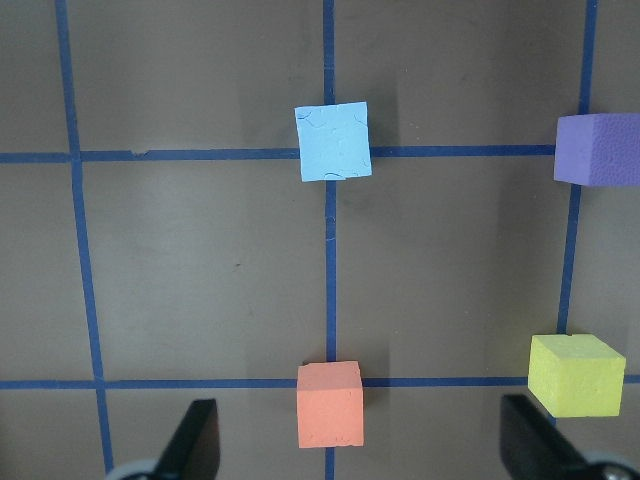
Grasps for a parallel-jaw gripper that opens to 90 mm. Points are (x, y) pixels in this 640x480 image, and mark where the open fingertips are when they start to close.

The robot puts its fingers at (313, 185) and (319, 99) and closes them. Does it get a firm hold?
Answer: Yes

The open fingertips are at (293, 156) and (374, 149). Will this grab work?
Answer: Yes

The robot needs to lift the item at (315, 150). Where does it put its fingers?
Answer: [[288, 147], [377, 139]]

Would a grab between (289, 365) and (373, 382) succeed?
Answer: Yes

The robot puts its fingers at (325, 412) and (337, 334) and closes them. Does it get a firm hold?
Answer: No

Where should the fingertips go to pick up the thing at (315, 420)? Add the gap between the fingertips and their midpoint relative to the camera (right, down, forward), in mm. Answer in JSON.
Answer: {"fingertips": [[288, 403], [370, 399]], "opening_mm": 81, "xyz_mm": [8, 159, 460]}

